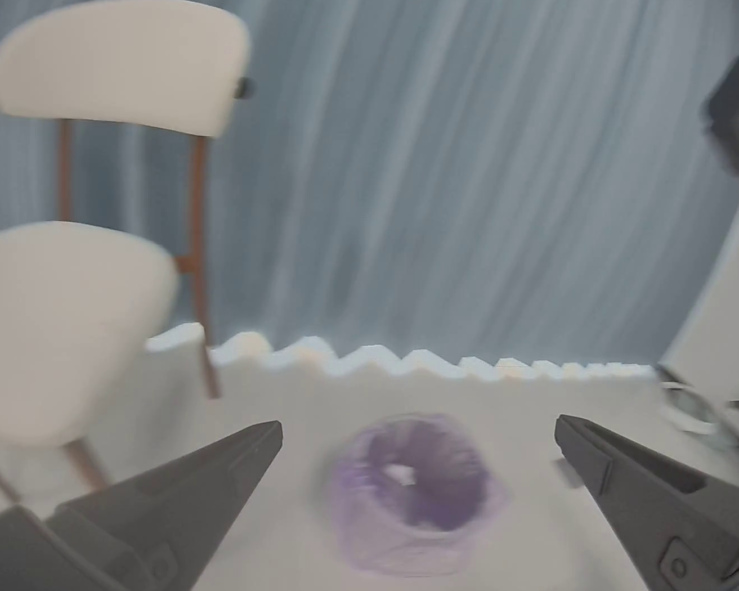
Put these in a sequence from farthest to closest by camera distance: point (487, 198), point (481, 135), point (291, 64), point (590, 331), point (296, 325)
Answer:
point (590, 331) > point (296, 325) > point (487, 198) > point (481, 135) > point (291, 64)

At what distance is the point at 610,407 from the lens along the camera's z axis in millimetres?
1031

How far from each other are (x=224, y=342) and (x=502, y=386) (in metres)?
1.006

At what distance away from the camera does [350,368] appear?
968 mm

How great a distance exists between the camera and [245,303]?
77.5 centimetres

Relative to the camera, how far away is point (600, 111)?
0.594 m

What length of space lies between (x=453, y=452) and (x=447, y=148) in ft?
2.247

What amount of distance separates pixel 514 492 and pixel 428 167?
0.900 m

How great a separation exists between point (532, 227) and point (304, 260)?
2.191 feet

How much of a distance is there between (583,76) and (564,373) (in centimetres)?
121.4

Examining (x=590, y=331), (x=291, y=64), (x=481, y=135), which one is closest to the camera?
(x=291, y=64)

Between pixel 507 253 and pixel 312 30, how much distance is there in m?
0.771

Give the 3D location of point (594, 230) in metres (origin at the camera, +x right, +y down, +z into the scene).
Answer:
(0.759, -0.218, 0.799)

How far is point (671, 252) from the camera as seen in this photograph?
2.856 ft

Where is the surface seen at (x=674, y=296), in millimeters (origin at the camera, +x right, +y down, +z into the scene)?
(1559, 30, 1015)

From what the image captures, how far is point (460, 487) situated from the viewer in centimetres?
43.8

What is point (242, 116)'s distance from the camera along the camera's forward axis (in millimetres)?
533

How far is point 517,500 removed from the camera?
622mm

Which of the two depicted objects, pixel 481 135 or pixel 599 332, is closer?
pixel 481 135

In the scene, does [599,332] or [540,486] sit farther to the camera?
[599,332]

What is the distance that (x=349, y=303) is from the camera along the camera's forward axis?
807 millimetres

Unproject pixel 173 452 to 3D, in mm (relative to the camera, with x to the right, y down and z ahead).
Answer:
(-437, 342, 543)

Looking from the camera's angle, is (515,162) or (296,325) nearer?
(515,162)
